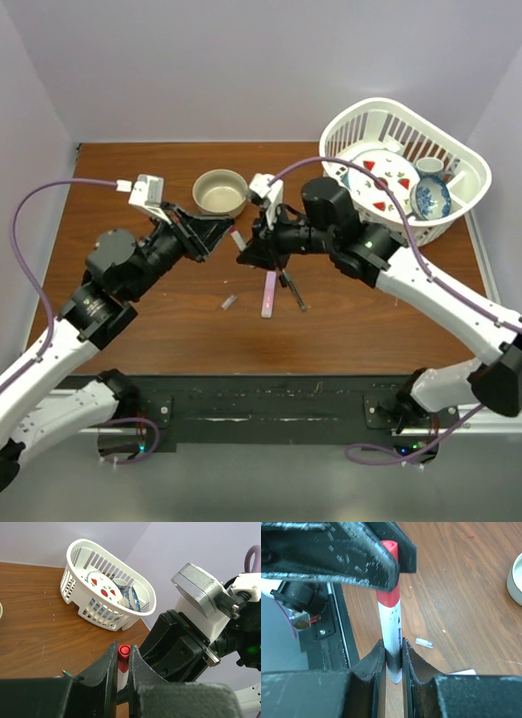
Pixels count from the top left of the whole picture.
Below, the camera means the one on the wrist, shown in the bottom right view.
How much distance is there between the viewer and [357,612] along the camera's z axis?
483 mm

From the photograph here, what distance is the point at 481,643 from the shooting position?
377 mm

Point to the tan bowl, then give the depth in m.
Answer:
[521, 576], 0.392 m

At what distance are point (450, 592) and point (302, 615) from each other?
0.44m

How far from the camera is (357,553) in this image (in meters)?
0.07

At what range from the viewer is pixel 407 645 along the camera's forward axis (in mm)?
121

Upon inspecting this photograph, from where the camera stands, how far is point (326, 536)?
7.2 centimetres

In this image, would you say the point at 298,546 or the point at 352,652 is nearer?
the point at 298,546

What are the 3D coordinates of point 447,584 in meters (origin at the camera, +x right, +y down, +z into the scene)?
(0.148, -0.095, 0.441)

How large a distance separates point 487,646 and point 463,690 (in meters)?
0.40

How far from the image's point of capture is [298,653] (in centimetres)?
48.3

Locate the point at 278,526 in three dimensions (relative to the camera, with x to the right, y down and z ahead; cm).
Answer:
(-5.0, -4.1, 7.5)

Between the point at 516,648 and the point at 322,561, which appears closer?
the point at 322,561

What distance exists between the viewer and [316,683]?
0.108ft

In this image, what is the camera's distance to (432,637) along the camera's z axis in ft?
1.34

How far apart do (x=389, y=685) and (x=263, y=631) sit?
445 millimetres

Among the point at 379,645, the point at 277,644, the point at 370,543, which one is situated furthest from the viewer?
the point at 277,644

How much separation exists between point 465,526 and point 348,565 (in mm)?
530
